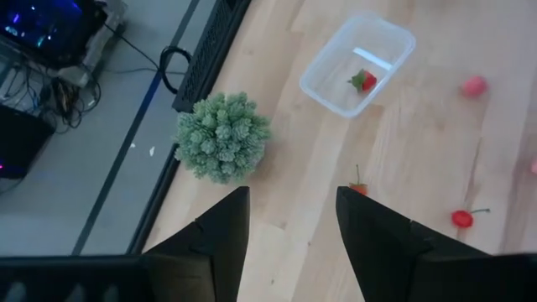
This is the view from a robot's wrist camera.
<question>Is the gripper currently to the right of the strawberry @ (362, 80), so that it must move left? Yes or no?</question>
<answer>No.</answer>
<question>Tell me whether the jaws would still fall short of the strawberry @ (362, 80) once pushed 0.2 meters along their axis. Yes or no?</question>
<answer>Yes.</answer>
